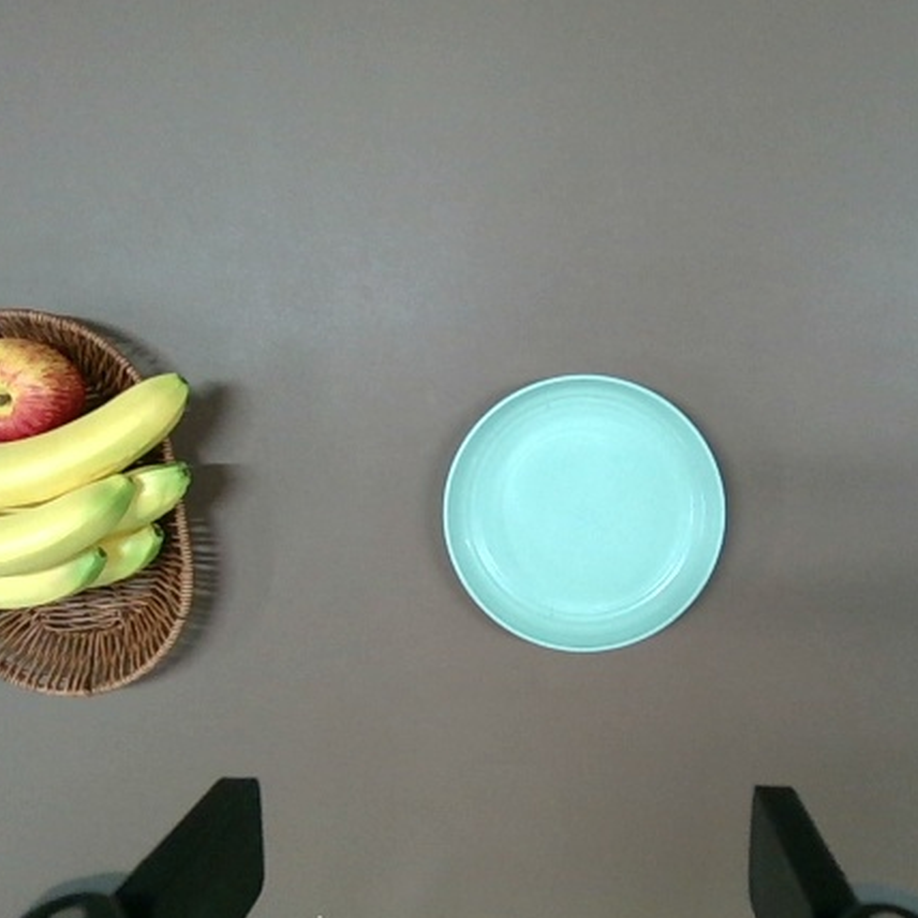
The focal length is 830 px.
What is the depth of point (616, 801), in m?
0.654
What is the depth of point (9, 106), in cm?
56.9
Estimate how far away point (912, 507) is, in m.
0.608
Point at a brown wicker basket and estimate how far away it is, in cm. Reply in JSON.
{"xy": [89, 644], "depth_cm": 62.9}
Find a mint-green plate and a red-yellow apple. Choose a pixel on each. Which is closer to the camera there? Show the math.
Mint-green plate: pixel (584, 494), depth: about 60.7 cm
Red-yellow apple: pixel (11, 391), depth: about 53.5 cm
Depths: 53.5 < 60.7
Closer: red-yellow apple
